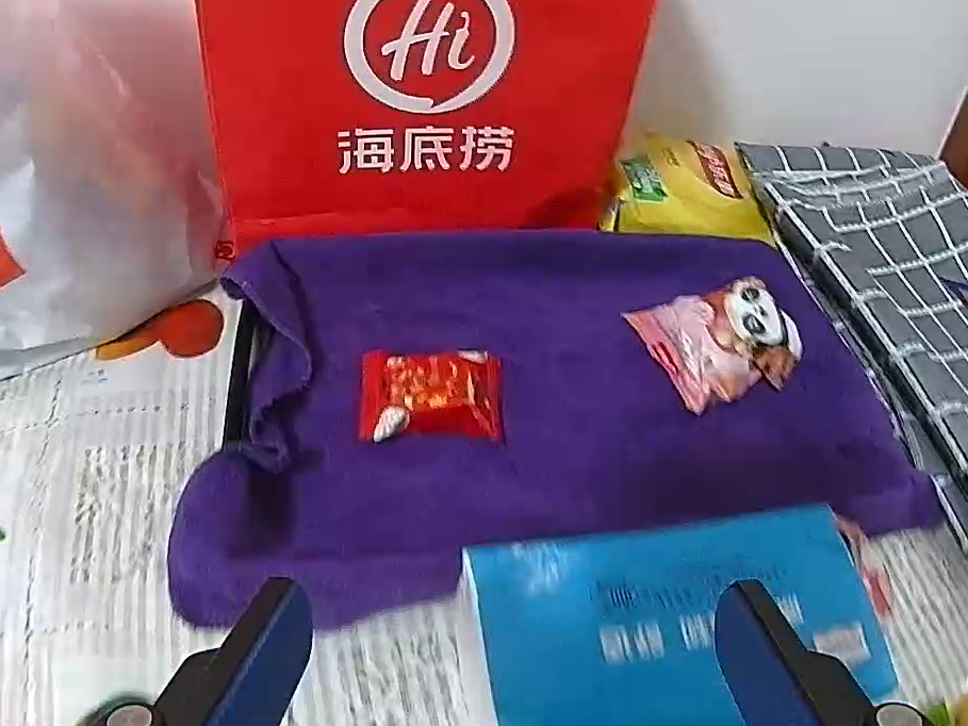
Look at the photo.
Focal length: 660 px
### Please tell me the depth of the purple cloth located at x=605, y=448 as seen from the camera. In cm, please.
32.3 cm

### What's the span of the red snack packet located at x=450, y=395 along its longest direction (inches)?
2.7 in

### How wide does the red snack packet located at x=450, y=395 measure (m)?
0.038 m

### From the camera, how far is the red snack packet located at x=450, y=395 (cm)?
30.5 cm

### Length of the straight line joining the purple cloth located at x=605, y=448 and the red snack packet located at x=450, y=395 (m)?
0.081 m

